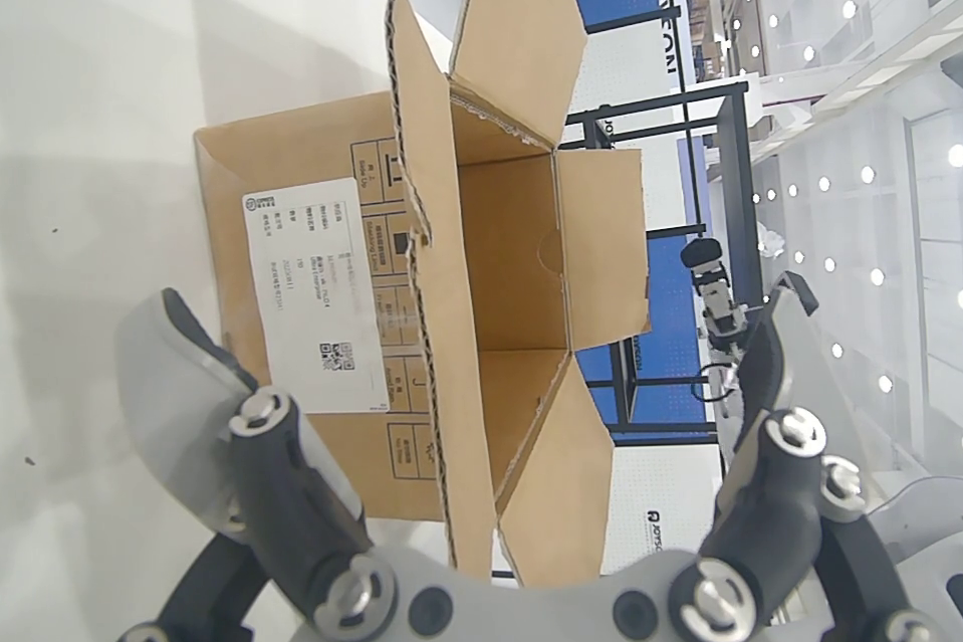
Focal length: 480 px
Which has more distance from the camera: the white label at x=309, y=266 or the box?
(A) the box
(B) the white label
Answer: (B)
Please estimate the real-world length of the white label at x=309, y=266, taking its longest visible dimension.
(A) 0.129 m
(B) 0.027 m
(C) 0.059 m
(D) 0.012 m
Answer: (A)
